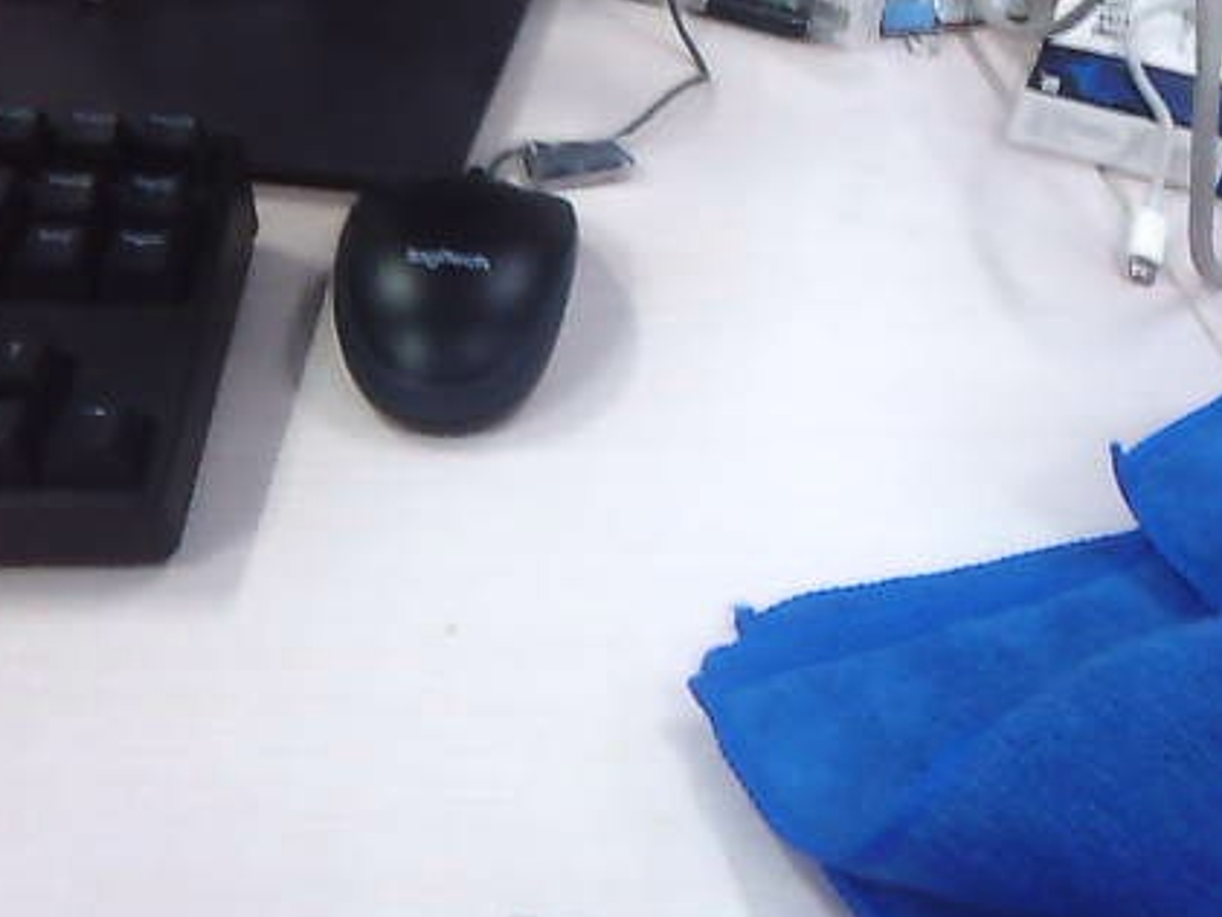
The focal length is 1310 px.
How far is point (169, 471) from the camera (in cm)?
27.4
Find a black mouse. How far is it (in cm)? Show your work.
Pixel: (451, 285)
Edge pixels: (335, 272), (558, 328)
Size in the image = √((558 − 335)² + (328 − 272)²) = 230 px
Actual size ≈ 5.7 cm
Distance = focal length × actual size ÷ size in the image = 1310 × 5.7 ÷ 230 = 32.5 cm
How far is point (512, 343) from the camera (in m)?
0.32
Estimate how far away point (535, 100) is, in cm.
48.4
